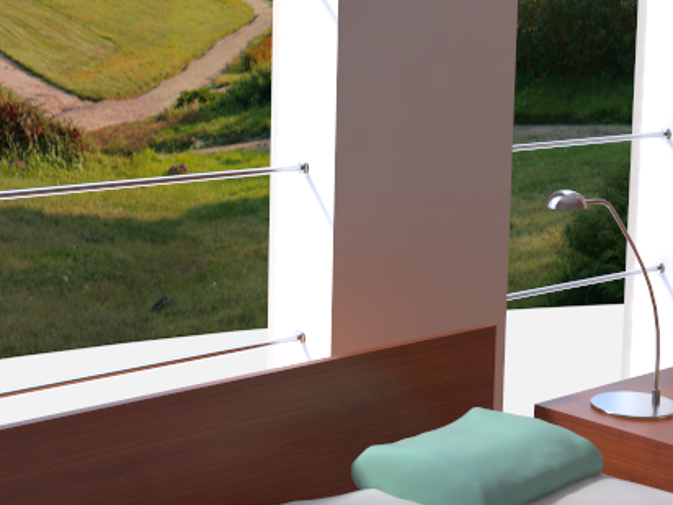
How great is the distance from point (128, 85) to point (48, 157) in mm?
363

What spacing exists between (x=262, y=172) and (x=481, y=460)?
74cm

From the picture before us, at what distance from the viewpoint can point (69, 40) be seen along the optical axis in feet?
15.2

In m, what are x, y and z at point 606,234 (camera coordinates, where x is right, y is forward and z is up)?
(1.04, 5.65, 0.07)

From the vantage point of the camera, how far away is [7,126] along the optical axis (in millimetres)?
4555

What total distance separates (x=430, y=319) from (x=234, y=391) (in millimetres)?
758

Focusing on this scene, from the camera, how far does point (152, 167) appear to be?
191 inches

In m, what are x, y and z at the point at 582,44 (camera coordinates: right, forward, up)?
(0.93, 5.48, 0.79)

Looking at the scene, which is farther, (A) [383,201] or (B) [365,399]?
(A) [383,201]

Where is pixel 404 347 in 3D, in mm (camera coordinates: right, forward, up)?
(119, 2572, -165)

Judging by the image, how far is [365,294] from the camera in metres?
2.85

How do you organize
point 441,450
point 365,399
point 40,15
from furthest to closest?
1. point 40,15
2. point 365,399
3. point 441,450

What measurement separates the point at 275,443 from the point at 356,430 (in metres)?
0.18

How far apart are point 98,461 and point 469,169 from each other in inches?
45.4

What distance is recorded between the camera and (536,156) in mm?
5502

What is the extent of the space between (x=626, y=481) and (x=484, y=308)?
760 millimetres

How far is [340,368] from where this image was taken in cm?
247

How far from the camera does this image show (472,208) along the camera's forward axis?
119 inches

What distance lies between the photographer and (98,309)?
4.85 m

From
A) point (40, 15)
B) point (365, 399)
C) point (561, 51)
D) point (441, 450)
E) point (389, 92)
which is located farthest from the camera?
point (561, 51)

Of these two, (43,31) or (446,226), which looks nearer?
(446,226)

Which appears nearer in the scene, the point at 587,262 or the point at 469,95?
the point at 469,95

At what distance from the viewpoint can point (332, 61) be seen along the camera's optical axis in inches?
107
